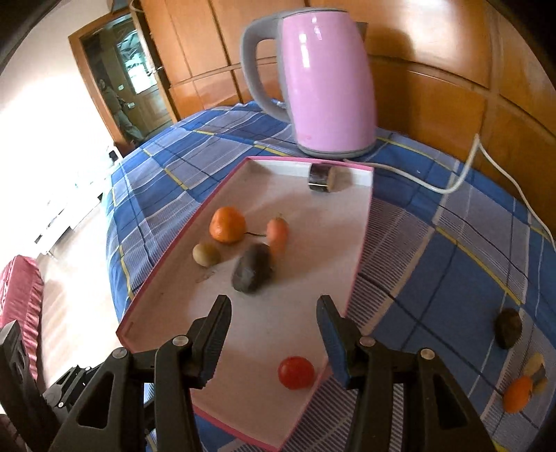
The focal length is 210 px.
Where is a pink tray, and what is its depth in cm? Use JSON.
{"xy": [246, 401], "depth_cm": 13.4}
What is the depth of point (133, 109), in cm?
276.3
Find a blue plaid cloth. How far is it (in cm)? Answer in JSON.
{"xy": [443, 263], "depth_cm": 17.0}
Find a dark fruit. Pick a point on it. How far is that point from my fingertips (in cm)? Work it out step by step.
Where the fingertips would meet: at (275, 301), depth ≈ 12.9 cm
Dark fruit: at (253, 269), depth ≈ 17.7 cm
Ahead = object depth − fingertip depth = 17.7 − 12.9 = 4.8 cm
Right of the fingertips ≈ -1.8 cm
Down from the fingertips ≈ -1.5 cm
Total distance = √(ahead² + right² + down²) = √(4.8² + (-1.8)² + (-1.5)²) = 5.3 cm
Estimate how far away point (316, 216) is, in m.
0.24
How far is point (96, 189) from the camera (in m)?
1.75
